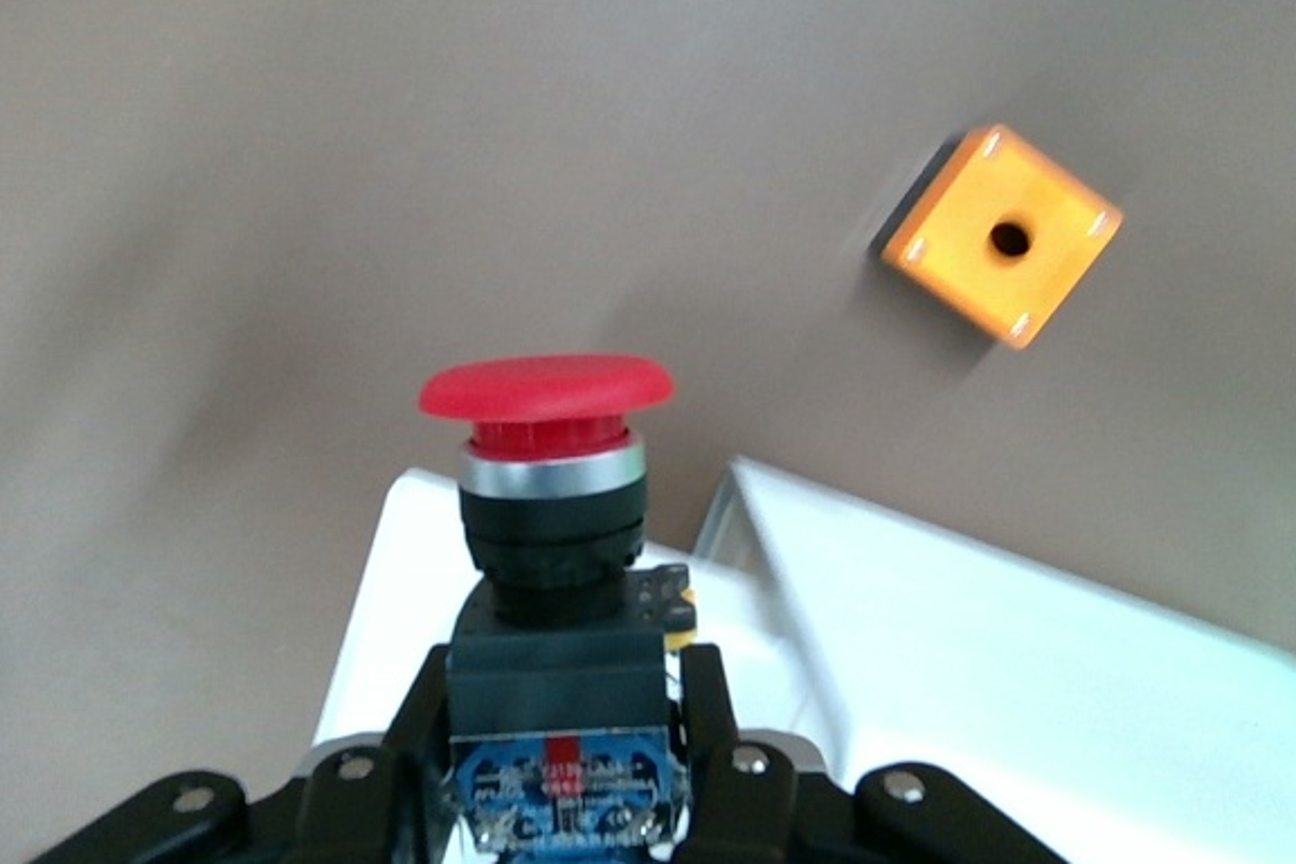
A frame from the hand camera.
What does the orange box measure across?
1) 8cm
2) 4cm
=> 1
Report the depth value at the orange box.
1) 74cm
2) 13cm
3) 41cm
4) 23cm
=> 3
